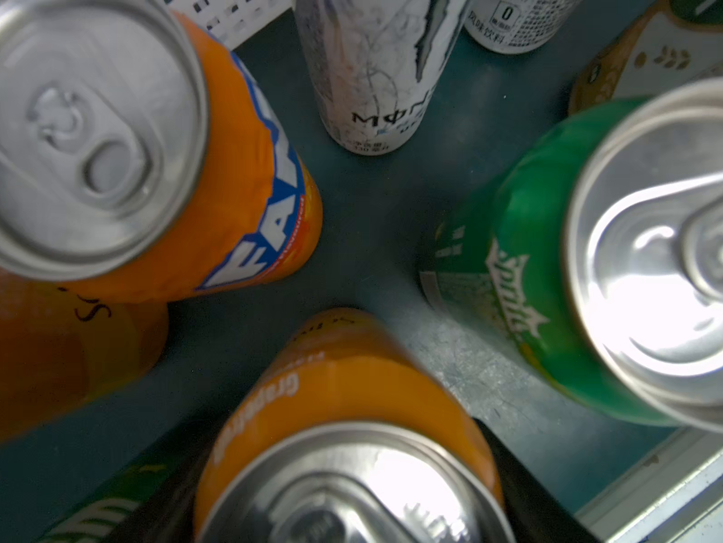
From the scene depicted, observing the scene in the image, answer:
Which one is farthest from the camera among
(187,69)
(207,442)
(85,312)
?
(85,312)

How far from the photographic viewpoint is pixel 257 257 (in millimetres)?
82

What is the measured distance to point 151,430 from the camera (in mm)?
165

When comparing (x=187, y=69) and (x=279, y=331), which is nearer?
(x=187, y=69)

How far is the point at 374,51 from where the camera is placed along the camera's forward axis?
82mm

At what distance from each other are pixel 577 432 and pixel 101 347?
226 millimetres

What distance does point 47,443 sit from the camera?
0.165 m

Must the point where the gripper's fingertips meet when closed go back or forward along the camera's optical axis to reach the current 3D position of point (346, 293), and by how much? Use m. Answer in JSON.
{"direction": "forward", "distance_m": 0.068}

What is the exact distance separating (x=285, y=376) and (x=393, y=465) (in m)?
0.027

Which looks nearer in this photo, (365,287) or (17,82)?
(17,82)

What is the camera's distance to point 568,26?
0.163m

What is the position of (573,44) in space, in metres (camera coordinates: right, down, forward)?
(0.113, -0.114, 0.163)

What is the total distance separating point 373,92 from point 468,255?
0.203 ft

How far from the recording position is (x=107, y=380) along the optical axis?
128 mm

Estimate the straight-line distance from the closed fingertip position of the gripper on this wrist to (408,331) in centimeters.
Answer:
7.5

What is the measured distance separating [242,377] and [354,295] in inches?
2.90

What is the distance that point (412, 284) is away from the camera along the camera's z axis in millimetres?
164

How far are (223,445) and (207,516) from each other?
0.011m

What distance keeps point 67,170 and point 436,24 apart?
0.285 ft

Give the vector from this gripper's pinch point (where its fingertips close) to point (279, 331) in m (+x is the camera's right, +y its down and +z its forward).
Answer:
(-0.041, -0.018, 0.068)

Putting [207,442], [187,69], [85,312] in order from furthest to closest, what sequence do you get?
1. [85,312]
2. [207,442]
3. [187,69]

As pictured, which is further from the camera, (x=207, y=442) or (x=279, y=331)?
(x=279, y=331)

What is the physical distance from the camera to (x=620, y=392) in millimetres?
53

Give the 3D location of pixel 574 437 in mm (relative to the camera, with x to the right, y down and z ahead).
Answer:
(110, 80, 164)

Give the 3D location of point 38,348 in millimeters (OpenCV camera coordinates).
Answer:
(-103, 23, 94)

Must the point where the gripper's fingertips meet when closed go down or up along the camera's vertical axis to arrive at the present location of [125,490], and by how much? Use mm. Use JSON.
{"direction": "down", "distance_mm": 27}

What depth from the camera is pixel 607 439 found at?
0.163 metres
